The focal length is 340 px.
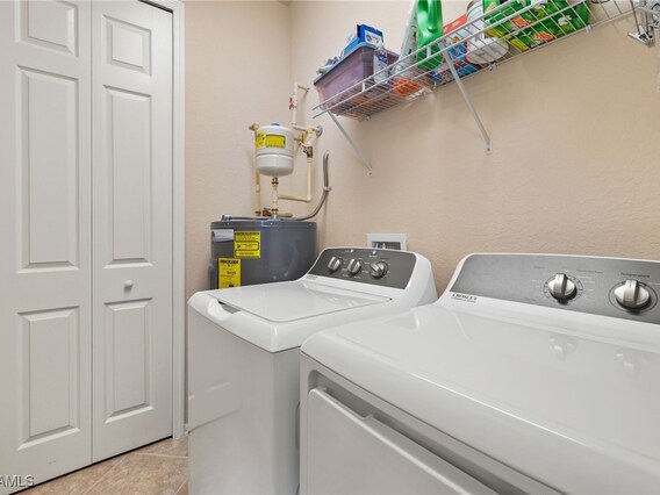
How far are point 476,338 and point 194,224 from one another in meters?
1.57

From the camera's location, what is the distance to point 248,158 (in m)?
1.98

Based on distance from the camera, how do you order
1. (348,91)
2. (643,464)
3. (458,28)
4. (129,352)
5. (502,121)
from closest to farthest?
(643,464) < (458,28) < (502,121) < (348,91) < (129,352)

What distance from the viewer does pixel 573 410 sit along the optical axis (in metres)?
0.39

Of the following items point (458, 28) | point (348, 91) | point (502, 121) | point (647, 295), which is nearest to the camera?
point (647, 295)

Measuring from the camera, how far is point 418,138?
4.54 feet

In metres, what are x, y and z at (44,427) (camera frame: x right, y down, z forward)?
(-1.21, 0.76, 1.44)

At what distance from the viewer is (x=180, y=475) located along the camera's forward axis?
1.48m

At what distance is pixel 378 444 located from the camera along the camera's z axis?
0.51 metres

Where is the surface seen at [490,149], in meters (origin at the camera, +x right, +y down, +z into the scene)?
(0.54, -0.33, 1.16)

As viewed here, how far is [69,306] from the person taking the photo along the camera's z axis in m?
1.48

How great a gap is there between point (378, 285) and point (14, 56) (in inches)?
67.0

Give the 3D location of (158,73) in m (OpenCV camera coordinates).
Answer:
(-0.85, -0.86, 1.69)

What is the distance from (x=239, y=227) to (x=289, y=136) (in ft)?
1.83

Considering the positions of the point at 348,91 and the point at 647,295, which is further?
the point at 348,91

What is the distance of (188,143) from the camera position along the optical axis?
5.89 feet

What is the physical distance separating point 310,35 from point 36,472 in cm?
250

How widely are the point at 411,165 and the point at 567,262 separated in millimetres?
727

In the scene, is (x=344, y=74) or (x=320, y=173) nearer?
(x=344, y=74)

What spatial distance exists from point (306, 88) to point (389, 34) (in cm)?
67

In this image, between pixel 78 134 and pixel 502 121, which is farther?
pixel 78 134

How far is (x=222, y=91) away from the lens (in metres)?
1.90

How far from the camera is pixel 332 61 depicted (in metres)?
1.48
